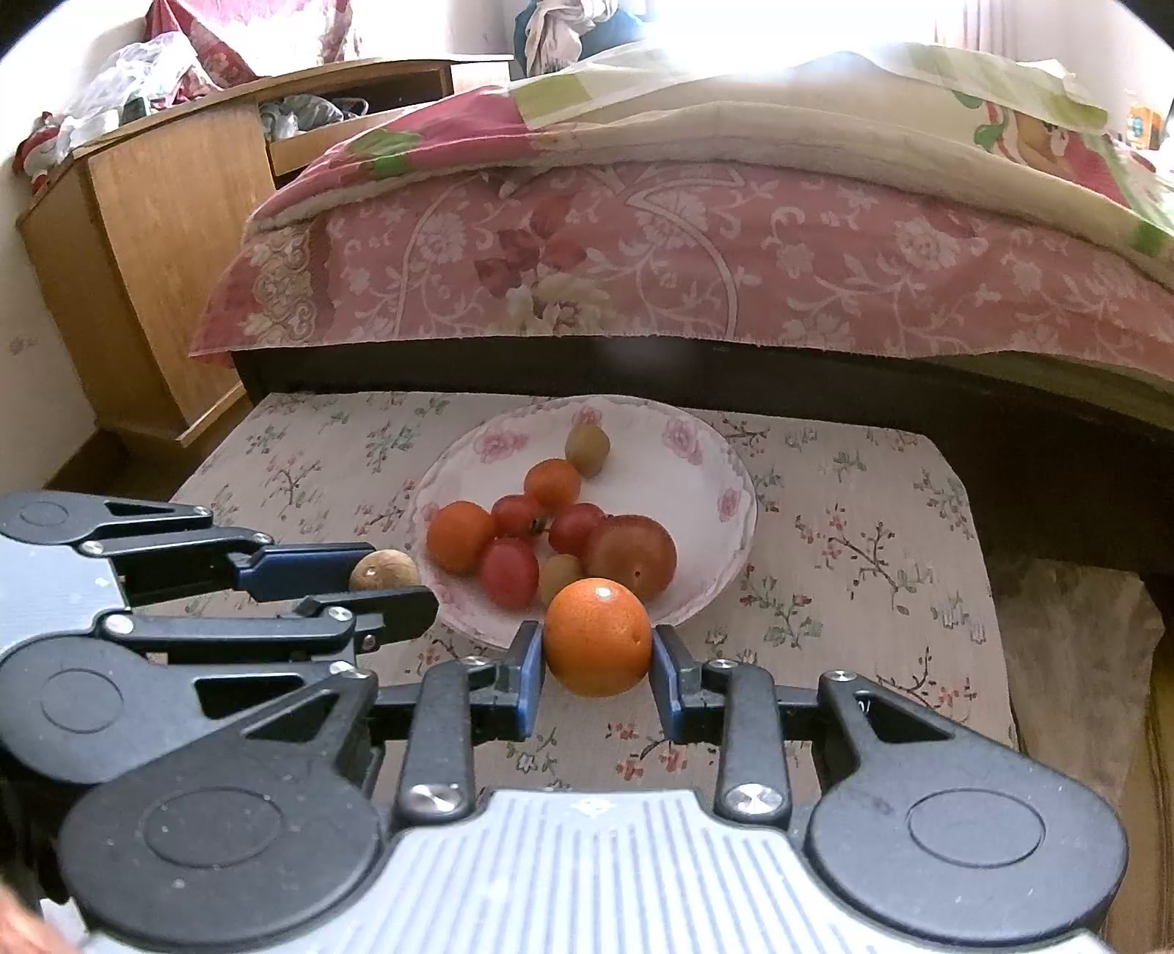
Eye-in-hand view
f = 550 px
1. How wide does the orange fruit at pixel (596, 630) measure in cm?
2.7 cm
